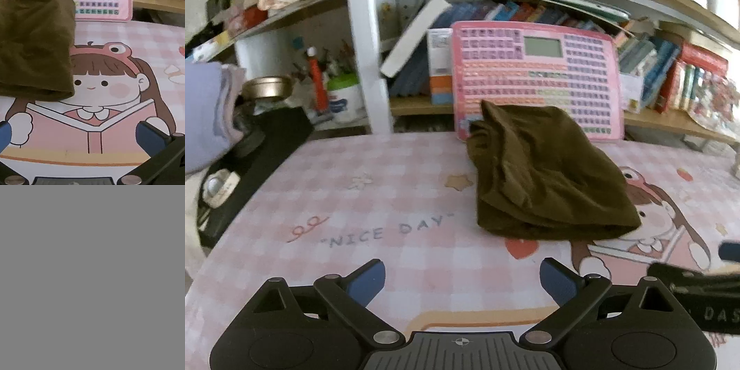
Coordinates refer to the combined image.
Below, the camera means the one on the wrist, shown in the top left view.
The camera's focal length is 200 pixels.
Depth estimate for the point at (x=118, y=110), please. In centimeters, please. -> I'd say 24.4 cm.
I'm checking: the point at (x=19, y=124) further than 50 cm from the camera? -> No
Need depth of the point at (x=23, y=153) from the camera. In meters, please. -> Its depth is about 0.194 m.
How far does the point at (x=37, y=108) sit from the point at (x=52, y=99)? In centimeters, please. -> Approximately 2.2 cm.
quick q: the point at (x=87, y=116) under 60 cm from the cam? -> Yes
